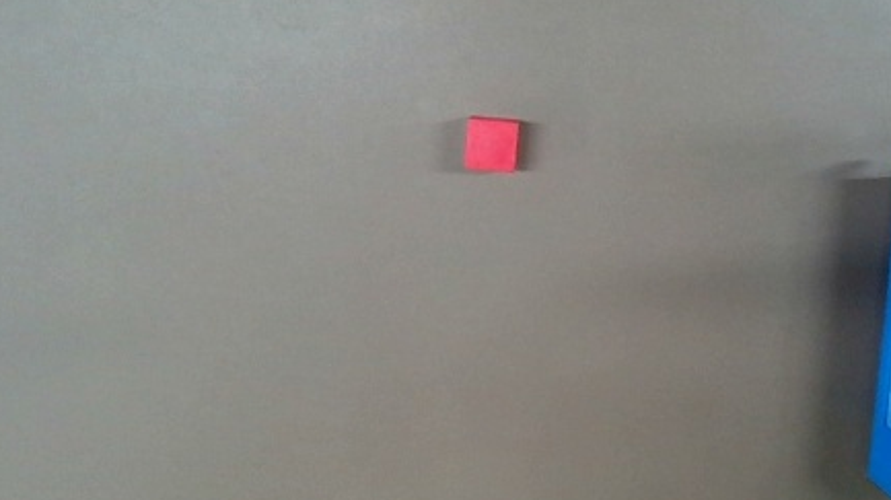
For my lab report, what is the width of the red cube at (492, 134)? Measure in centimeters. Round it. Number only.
4
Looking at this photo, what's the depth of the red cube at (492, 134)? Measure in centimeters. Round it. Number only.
56
